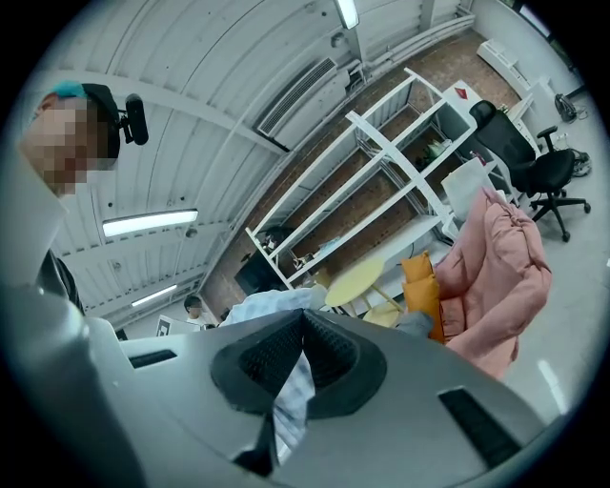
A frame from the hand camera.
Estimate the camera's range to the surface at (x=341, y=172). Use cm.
197.2
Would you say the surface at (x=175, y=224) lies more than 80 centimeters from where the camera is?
Yes
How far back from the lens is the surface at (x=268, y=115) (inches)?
54.0
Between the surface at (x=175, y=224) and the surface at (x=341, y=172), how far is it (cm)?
288.8
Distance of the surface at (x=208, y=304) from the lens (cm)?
463.3
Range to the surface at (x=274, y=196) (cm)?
252.2
